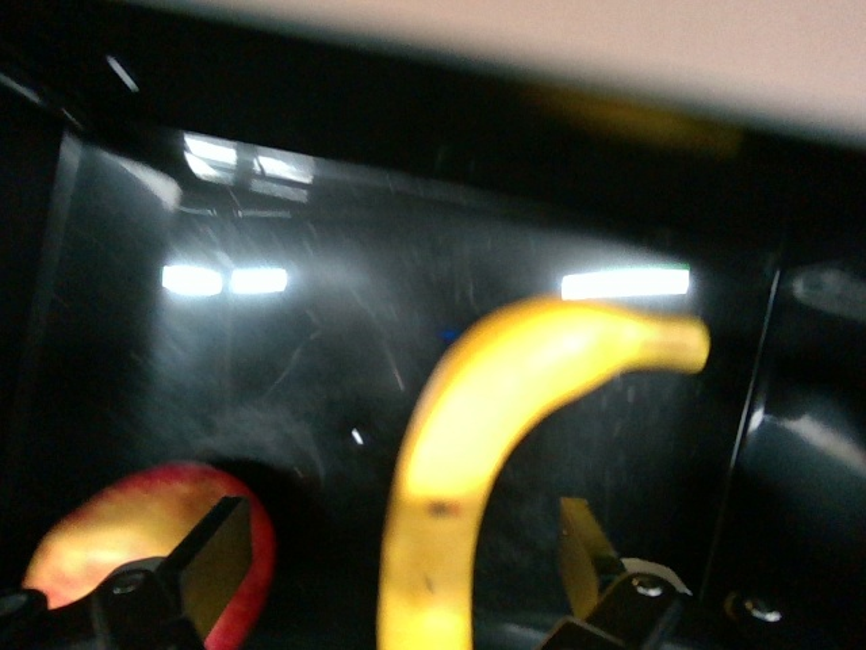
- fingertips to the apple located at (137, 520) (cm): 8.1
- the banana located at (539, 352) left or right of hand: right
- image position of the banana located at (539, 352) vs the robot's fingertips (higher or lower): higher
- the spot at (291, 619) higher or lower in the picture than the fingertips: lower
